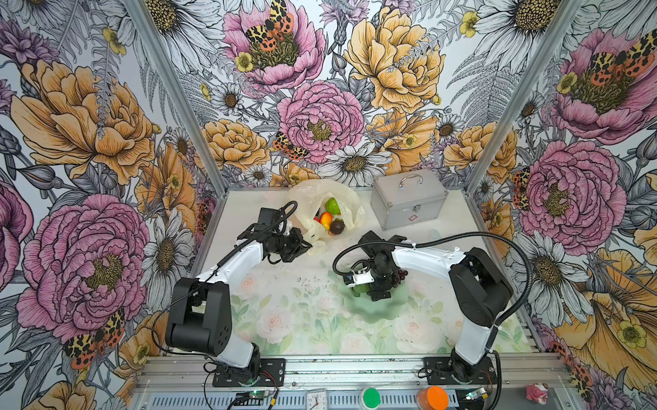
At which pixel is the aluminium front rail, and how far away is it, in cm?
(316, 373), 76.4 cm
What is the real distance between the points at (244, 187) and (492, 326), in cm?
115.0
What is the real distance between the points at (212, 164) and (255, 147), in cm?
21.2
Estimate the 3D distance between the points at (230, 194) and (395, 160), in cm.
78.6
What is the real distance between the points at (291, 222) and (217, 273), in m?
0.412
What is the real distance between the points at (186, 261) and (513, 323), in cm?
117.2
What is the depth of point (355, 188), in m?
1.300
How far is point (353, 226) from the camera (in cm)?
98.7
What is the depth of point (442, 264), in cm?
54.2
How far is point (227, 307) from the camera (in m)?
0.469
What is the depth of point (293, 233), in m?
0.810
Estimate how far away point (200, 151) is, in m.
1.079
